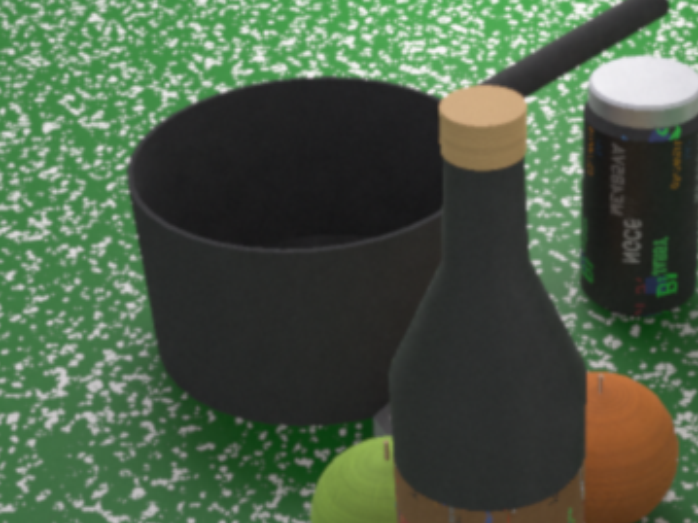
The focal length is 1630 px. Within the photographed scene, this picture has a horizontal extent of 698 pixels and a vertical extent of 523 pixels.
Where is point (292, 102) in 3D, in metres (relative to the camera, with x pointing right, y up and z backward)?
(-0.034, 0.098, -1.005)

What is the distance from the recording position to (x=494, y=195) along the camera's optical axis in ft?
1.837

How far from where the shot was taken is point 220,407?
2.989 ft

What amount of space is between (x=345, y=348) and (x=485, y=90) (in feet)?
1.066

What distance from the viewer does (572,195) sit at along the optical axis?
108.7 centimetres

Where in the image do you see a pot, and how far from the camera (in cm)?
(310, 193), 103.9 cm

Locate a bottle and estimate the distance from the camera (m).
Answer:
[488, 440], 0.589 m

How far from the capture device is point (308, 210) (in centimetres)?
104.5

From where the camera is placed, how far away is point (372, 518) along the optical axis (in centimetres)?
74.4

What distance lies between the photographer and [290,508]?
842mm

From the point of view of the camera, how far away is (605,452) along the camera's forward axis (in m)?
0.768

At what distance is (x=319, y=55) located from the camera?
1.289m

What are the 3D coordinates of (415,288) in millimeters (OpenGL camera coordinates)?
(35, -15, -866)
